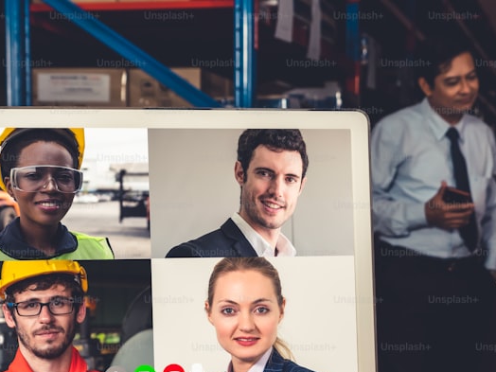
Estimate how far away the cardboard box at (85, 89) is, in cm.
324.8
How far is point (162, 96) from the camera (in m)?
3.246
